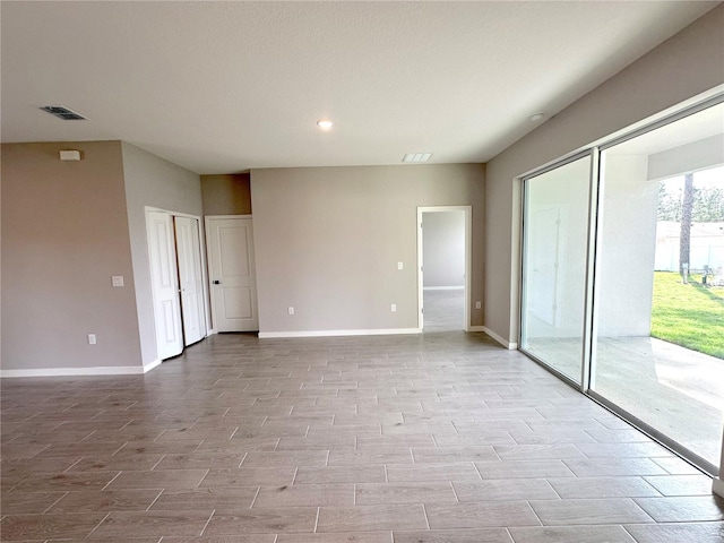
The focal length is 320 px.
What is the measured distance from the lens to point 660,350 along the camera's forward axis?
3.29 m

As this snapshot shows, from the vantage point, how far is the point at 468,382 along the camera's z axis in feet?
11.1

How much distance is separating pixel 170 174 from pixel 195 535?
4.49 m

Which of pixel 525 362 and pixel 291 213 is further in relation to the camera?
pixel 291 213

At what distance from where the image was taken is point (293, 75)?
7.62 ft

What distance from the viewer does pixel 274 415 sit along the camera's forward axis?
2.81m

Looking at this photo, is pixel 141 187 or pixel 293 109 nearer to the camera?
pixel 293 109

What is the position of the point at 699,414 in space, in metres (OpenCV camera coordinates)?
(2.71, 1.15, 2.54)

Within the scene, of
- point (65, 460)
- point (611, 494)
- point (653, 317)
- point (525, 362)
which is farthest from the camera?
point (525, 362)

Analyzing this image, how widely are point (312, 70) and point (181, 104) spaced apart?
1314 mm

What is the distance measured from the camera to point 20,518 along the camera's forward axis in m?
1.77

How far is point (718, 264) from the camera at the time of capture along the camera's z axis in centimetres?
219

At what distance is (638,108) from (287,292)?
4650 millimetres

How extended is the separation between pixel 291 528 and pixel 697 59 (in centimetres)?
349

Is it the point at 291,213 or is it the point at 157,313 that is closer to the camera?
the point at 157,313

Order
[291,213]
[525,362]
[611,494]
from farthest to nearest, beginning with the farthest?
[291,213] → [525,362] → [611,494]

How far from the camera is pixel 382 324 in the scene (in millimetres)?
5367

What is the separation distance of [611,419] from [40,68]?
5.02 m

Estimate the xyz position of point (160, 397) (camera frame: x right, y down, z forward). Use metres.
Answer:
(-2.07, 1.29, 3.25)

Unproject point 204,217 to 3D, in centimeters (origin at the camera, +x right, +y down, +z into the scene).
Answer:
(-275, -94, 552)

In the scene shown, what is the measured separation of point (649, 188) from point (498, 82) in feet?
6.76

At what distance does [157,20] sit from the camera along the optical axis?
175cm

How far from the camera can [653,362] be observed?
330 centimetres
